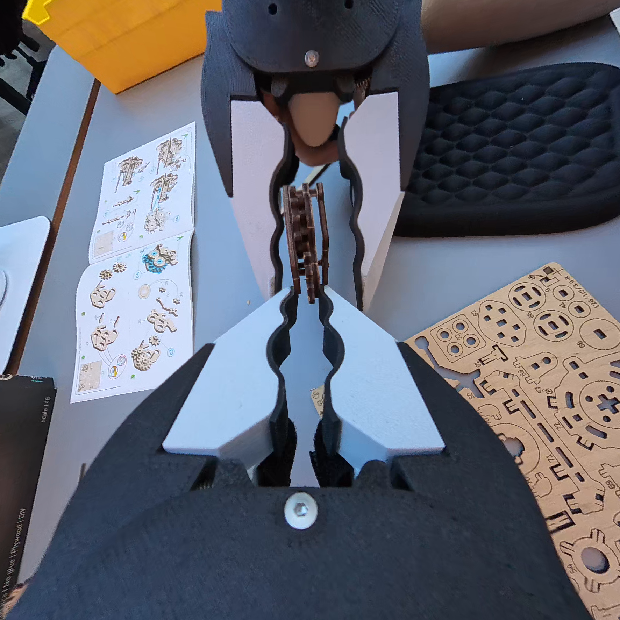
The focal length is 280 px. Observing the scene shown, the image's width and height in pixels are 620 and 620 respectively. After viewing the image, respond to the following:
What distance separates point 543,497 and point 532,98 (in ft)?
0.826

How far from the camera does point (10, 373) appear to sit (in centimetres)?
31.3

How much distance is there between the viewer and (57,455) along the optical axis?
0.257 m

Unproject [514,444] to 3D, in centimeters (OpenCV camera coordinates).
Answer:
(11.6, 7.7, 15.8)

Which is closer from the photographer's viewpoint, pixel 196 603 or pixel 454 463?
pixel 196 603

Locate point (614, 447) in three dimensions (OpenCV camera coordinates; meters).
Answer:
(0.157, 0.071, 0.143)

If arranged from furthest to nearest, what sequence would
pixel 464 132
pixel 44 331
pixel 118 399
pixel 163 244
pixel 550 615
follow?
pixel 44 331, pixel 163 244, pixel 118 399, pixel 464 132, pixel 550 615

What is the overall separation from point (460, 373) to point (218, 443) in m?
0.162

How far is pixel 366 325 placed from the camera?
0.104 m

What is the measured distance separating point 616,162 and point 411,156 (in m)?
0.142

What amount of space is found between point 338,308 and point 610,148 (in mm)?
205

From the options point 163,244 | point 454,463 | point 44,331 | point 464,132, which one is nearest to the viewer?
point 454,463

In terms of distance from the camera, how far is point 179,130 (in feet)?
1.130

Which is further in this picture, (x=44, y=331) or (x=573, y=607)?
(x=44, y=331)

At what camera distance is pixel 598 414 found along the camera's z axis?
14.9cm

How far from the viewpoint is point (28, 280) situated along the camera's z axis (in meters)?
0.345

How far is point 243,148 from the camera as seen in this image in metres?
0.133

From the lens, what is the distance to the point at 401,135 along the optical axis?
0.422 ft

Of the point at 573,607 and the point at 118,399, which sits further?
the point at 118,399

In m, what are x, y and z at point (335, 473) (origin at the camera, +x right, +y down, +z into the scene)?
(0.017, 0.107, 0.181)

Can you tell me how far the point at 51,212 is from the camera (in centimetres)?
38.3

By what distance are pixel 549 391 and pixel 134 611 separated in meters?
0.201

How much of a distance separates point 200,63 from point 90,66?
0.489 feet
